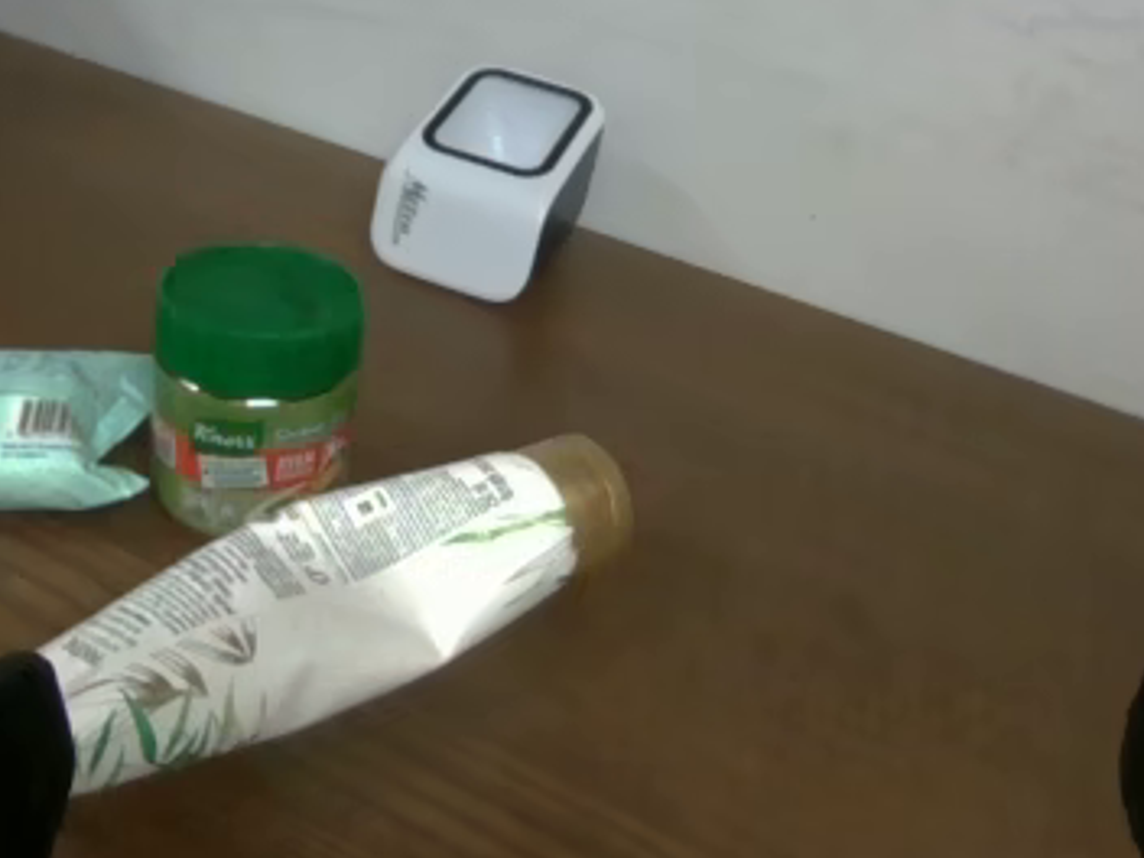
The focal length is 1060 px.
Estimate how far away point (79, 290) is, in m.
0.482
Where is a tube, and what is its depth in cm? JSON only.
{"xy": [355, 586], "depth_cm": 30.0}
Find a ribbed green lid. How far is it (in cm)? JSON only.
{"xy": [255, 300], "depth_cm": 33.6}
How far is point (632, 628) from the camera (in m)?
0.363
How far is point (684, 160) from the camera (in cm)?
63.3
